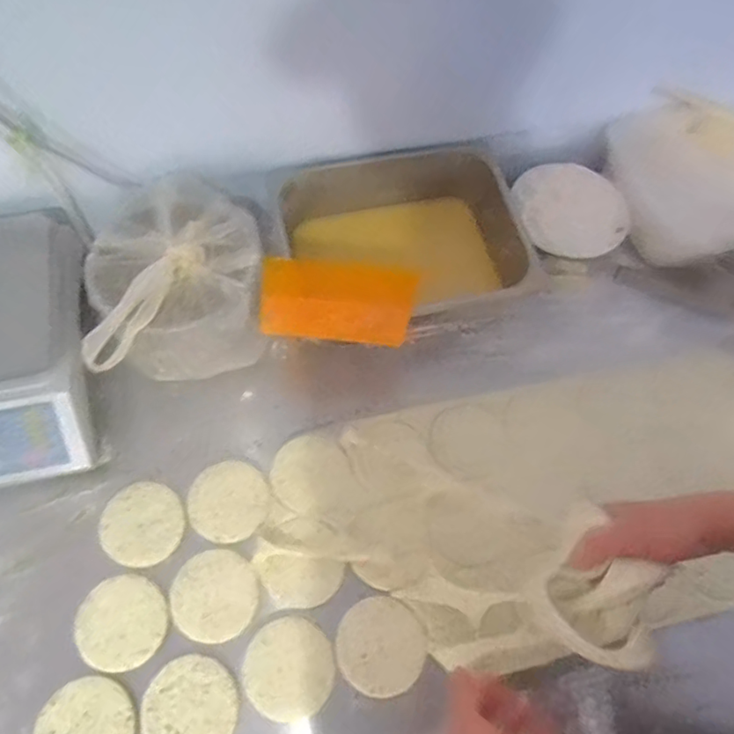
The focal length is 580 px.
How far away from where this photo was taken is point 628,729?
0.608 m

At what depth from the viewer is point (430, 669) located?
0.623m

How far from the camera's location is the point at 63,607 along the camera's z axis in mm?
642

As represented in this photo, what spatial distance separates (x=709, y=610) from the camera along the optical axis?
65.7cm

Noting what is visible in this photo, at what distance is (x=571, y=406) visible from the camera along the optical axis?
0.775m

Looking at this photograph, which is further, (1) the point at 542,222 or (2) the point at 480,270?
(2) the point at 480,270

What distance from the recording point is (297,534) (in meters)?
0.675

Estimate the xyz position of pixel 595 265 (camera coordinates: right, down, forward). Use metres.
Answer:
(0.329, -0.147, 0.832)

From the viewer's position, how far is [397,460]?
0.704 m

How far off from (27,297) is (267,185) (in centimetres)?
34.3

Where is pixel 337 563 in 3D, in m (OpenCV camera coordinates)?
(-0.034, 0.225, 0.659)

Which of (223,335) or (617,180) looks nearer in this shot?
(223,335)

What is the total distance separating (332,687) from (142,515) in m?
0.290

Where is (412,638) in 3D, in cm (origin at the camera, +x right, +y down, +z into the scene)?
(5.0, 29.7, 63.2)

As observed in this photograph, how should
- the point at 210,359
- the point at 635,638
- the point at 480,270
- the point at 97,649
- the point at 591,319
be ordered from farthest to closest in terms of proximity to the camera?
the point at 480,270 > the point at 591,319 > the point at 210,359 > the point at 97,649 > the point at 635,638

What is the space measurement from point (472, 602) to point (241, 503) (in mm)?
286

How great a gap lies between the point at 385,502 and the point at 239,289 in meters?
0.311

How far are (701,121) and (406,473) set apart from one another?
0.690 meters

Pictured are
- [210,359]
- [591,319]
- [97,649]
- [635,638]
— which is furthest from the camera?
[591,319]

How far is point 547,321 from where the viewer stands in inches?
32.39

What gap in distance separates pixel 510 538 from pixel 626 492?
16.6cm

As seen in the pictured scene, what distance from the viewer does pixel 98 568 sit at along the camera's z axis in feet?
2.146

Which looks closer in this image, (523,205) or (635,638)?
(635,638)
